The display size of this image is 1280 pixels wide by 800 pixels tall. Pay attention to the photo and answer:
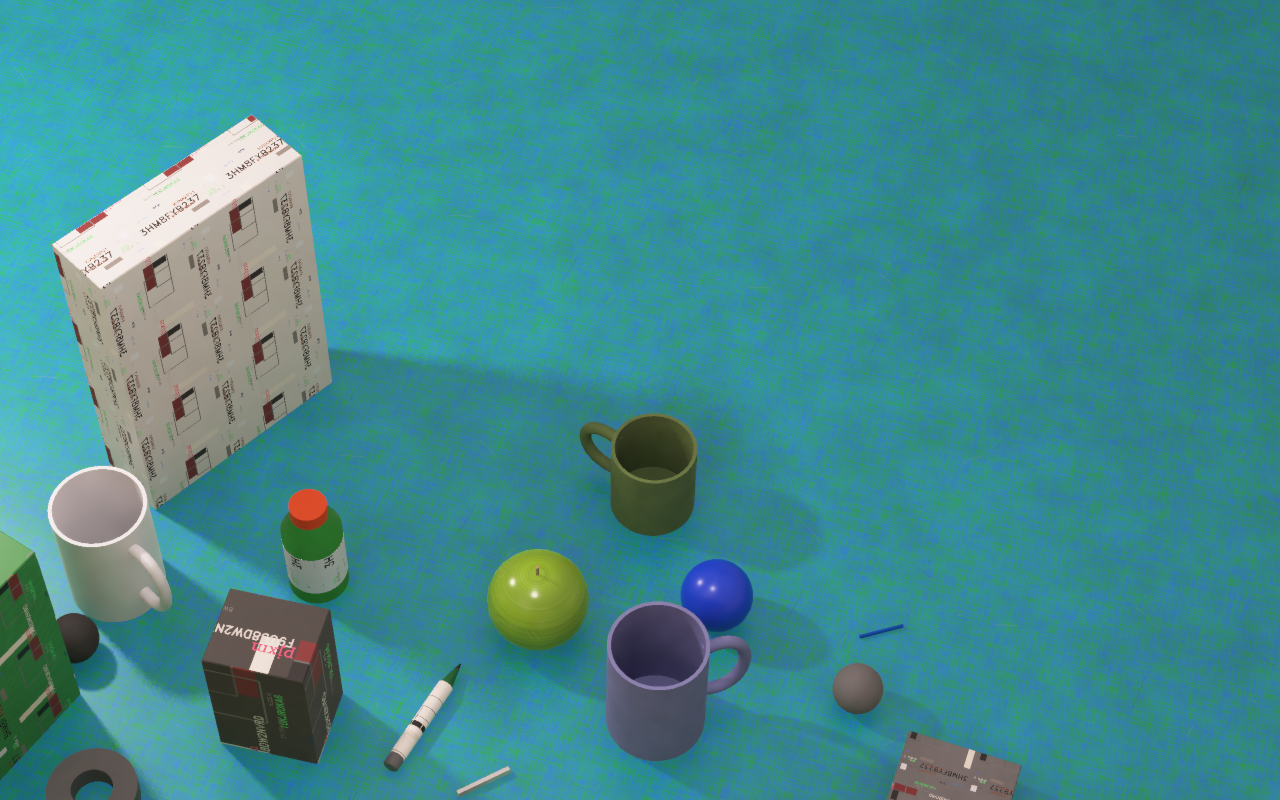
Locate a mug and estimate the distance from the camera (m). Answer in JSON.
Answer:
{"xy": [117, 564], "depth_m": 1.941}

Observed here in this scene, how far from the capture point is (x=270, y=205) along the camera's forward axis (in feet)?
6.331

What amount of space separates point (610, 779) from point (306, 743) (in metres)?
0.235

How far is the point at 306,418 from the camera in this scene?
2.128m

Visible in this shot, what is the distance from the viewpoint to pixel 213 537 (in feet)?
6.737

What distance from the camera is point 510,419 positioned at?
2131 millimetres

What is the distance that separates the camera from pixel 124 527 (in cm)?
202.5

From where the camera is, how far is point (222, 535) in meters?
2.055

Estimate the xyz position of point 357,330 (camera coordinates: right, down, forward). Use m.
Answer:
(-0.248, -0.061, 2.186)

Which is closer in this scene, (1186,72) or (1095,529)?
(1095,529)

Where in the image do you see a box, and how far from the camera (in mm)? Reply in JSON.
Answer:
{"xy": [273, 675], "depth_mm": 1833}

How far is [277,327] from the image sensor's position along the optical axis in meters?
2.038

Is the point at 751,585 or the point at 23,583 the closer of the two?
the point at 23,583

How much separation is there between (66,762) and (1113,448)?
900 mm

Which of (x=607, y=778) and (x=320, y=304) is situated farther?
(x=320, y=304)

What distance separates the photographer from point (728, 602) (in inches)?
77.40

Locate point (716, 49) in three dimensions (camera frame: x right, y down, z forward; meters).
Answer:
(0.074, -0.337, 2.400)

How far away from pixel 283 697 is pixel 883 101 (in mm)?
871

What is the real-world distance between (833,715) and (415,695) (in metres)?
0.330
